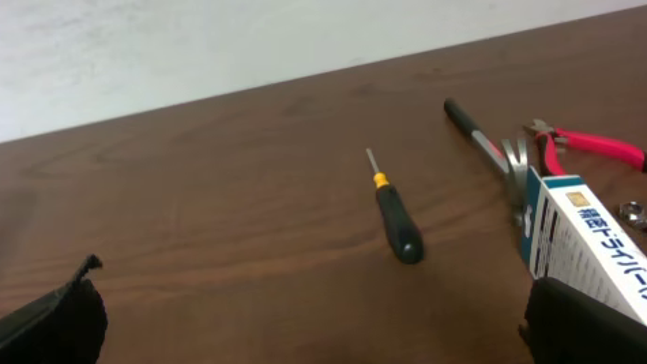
(1) The silver wrench at (631,214), left or right of the fingertips, and how much?
Solution: 222mm right
(2) From the fingertips, how far forward (along the gripper axis) is the silver wrench at (631,214)?
Solution: 190mm
